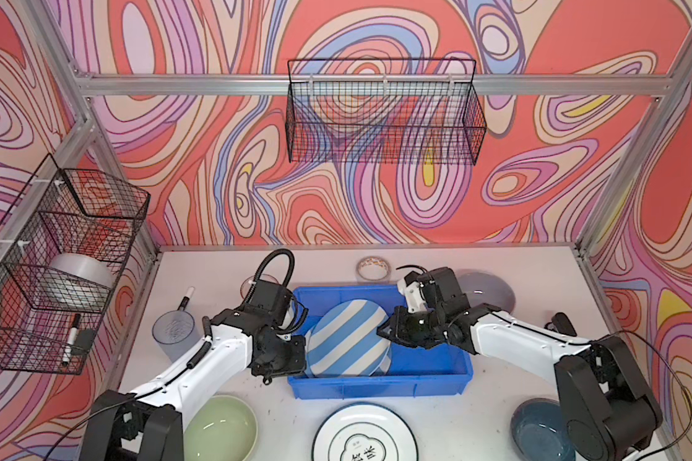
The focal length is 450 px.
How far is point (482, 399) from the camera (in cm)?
95.2
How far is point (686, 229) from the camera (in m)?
0.91
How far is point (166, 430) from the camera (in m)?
0.45
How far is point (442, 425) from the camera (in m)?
0.92
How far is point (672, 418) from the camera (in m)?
0.95
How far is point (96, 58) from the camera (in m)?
0.89
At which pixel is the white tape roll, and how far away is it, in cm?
(82, 280), 70.4 cm
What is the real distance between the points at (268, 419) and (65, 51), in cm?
81.0
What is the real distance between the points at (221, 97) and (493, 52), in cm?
57.1
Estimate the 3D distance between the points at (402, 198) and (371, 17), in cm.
43.4
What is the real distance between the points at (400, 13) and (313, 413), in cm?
80.3
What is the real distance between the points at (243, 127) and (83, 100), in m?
0.32
